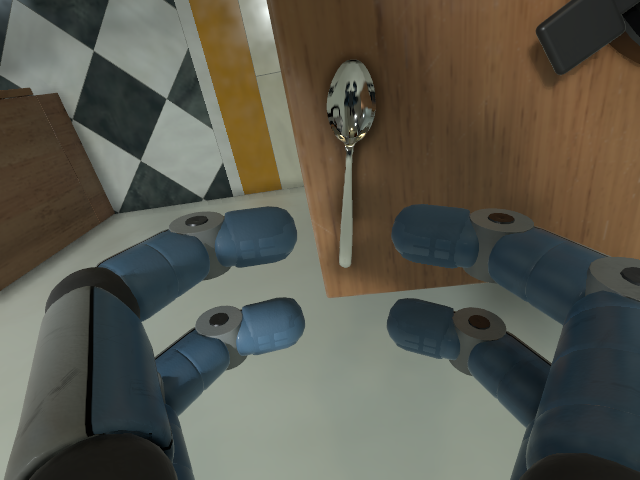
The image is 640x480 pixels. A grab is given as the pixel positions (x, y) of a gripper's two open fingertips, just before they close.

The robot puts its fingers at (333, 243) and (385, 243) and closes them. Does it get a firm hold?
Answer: No

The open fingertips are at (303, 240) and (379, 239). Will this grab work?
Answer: No

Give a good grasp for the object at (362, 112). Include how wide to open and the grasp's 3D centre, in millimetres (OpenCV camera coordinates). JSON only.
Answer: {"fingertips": [[327, 160], [369, 162]], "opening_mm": 27, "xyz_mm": [18, -50, 225]}

